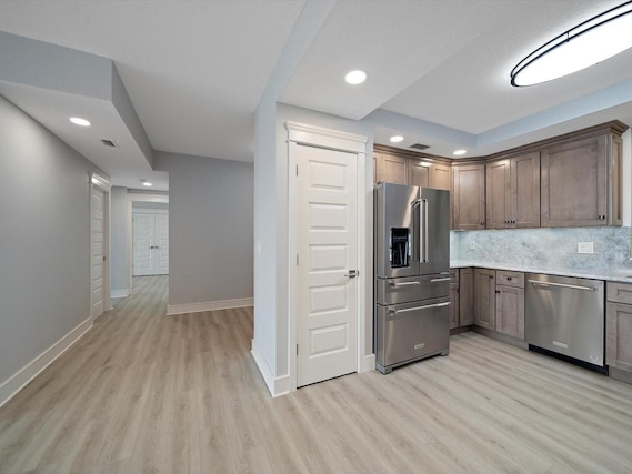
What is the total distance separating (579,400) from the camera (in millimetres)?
2122

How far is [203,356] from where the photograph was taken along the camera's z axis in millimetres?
2900

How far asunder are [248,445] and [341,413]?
27.1 inches

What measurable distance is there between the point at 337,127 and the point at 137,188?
5.36m

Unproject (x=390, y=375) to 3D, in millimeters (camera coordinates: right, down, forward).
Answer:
(715, 1333, 2516)

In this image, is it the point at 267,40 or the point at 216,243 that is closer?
the point at 267,40

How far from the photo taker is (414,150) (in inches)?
139

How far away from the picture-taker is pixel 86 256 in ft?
12.2

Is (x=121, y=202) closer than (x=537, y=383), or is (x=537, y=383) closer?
(x=537, y=383)

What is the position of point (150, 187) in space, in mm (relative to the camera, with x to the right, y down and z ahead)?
(-3616, -1090, 5728)

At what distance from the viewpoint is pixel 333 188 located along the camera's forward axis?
248cm

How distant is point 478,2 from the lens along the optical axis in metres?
1.30

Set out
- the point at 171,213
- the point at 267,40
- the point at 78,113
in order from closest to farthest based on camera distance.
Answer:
1. the point at 267,40
2. the point at 78,113
3. the point at 171,213

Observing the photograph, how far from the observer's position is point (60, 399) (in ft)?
6.91

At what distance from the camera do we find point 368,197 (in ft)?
8.67

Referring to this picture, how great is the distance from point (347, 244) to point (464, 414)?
1587 mm

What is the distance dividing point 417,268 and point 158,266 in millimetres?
8791

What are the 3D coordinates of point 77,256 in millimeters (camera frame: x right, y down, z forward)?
(-3134, 264, 3438)

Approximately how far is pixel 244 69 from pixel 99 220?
12.6ft

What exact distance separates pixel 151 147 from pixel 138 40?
262cm

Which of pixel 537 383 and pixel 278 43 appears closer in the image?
pixel 278 43

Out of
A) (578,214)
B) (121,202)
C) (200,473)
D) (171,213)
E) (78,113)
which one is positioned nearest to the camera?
(200,473)

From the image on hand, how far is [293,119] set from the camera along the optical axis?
231 cm
